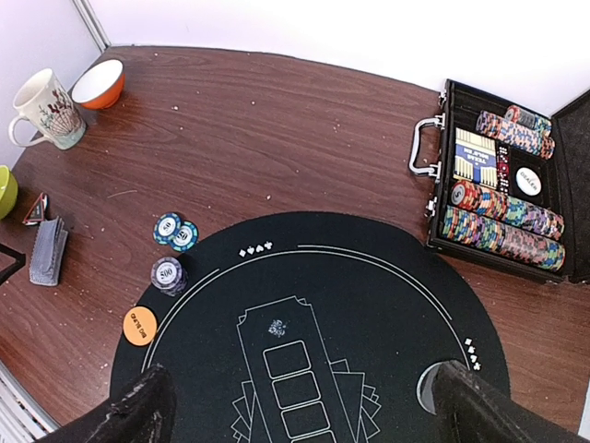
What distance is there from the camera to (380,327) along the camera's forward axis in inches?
12.77

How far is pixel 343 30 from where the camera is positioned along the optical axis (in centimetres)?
45.0

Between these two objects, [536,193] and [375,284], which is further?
[536,193]

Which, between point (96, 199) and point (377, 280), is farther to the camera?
point (96, 199)

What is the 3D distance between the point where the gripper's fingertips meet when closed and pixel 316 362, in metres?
0.243

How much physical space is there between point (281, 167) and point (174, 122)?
0.209m

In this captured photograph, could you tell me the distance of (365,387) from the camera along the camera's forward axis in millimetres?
298

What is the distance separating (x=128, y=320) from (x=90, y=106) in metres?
0.401

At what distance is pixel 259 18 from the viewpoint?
0.481m

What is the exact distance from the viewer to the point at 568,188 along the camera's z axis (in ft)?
1.099

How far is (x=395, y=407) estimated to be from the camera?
0.285 metres

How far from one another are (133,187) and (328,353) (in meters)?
0.356

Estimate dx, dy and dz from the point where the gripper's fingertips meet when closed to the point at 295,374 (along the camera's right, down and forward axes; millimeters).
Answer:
(-6, 112, 216)

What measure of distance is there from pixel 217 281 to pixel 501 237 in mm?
340

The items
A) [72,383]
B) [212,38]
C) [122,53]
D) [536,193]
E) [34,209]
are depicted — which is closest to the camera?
[72,383]

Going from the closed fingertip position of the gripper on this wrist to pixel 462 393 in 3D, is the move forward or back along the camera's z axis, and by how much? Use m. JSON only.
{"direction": "back", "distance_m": 0.017}

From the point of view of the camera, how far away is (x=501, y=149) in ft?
1.286

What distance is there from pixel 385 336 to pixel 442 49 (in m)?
0.426

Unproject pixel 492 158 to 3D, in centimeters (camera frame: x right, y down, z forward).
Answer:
(27.3, -8.5, 38.1)

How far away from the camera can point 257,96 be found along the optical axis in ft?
1.588

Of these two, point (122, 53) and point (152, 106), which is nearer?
point (152, 106)

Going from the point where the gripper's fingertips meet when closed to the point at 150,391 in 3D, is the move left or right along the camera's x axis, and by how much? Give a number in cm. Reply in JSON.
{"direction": "left", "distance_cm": 4.8}

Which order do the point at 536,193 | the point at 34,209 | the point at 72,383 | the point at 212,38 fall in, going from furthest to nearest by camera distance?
the point at 212,38 > the point at 34,209 > the point at 536,193 > the point at 72,383

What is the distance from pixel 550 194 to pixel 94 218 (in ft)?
2.238

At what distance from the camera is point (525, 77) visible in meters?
0.376

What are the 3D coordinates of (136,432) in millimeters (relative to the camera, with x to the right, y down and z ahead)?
(-49, 64, 70)

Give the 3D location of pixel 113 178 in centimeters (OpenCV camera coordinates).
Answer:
(-29.5, -6.4, 43.4)
